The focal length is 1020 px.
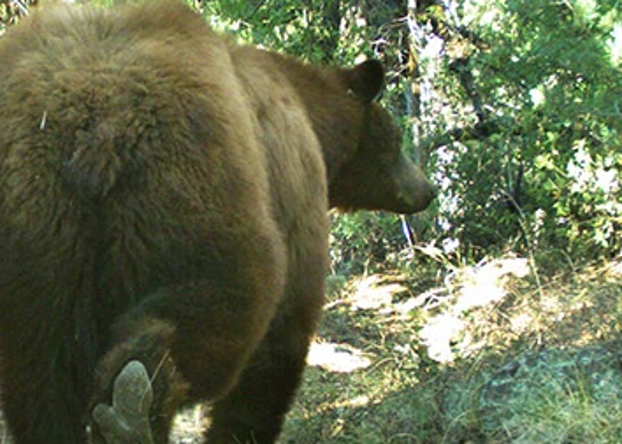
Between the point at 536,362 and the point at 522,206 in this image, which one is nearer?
the point at 536,362

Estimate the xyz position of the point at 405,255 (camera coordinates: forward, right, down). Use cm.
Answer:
(1070, 96, 35)

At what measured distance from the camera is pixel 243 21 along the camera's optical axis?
7688 mm

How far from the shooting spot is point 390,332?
8.47 m

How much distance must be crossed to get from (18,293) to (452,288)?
5826 mm

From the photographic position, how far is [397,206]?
6900 millimetres

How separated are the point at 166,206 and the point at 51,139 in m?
0.50

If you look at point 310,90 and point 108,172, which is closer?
point 108,172

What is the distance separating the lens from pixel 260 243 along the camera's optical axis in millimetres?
4007

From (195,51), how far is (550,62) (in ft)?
12.2

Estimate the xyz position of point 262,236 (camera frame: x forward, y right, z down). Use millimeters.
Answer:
(4033, -192, 56)

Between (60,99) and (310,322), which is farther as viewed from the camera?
(310,322)

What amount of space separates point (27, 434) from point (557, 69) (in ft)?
17.4

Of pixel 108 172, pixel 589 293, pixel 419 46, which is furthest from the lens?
pixel 419 46

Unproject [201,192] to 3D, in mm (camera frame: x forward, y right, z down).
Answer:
(3770, -407, -111)

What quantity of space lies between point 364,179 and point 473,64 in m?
3.36

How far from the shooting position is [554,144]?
9.28 m

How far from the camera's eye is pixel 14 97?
3.87 m

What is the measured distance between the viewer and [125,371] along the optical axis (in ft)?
11.1

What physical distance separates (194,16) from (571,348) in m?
3.03

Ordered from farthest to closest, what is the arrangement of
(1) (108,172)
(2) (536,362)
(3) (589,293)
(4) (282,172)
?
(3) (589,293)
(2) (536,362)
(4) (282,172)
(1) (108,172)

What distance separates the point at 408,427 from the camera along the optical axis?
16.5 feet

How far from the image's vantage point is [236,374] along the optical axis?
401 cm
